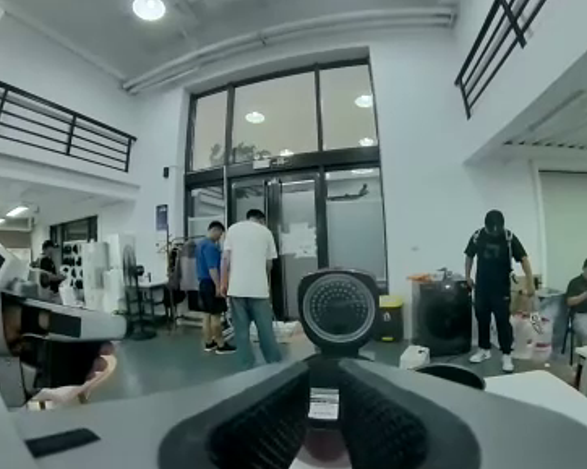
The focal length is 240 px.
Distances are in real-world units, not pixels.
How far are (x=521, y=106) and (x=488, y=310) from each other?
6.349ft

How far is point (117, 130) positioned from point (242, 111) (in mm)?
2357

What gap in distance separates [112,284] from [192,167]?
2.545m

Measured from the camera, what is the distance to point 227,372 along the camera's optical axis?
7.791ft

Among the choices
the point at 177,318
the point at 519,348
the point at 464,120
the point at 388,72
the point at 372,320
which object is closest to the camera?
the point at 372,320

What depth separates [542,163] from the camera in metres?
2.430

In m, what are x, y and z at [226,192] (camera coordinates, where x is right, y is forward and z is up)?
(-1.134, 4.074, 0.705)

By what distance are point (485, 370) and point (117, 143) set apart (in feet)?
21.124

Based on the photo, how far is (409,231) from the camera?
10.038 ft

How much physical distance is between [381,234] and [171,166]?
12.339 ft

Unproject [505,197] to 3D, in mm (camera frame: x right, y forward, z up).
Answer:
(2891, 2623, 535)

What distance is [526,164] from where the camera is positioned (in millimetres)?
2517

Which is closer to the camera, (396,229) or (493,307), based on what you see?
(493,307)

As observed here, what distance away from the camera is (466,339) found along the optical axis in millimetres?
2122

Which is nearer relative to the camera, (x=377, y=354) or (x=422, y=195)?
(x=377, y=354)

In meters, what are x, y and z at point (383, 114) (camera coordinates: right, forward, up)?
(1.280, 3.219, 1.775)

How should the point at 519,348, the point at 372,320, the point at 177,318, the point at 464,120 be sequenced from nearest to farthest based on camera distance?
1. the point at 372,320
2. the point at 519,348
3. the point at 464,120
4. the point at 177,318

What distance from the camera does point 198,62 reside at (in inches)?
149.83

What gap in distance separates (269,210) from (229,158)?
4.025ft

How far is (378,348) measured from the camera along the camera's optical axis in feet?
8.719

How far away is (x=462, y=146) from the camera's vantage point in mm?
2749

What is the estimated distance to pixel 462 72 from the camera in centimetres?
253.2

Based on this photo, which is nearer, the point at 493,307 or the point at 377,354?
the point at 493,307
